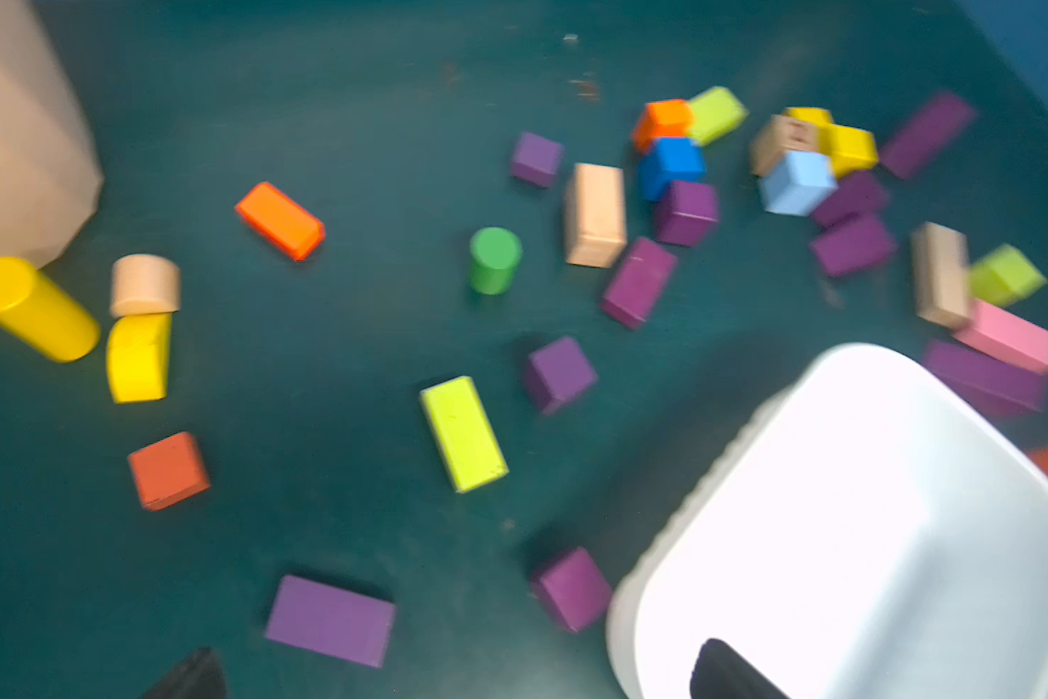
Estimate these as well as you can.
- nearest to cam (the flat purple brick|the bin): the flat purple brick
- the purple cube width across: 34 millimeters
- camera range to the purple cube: 245 millimeters
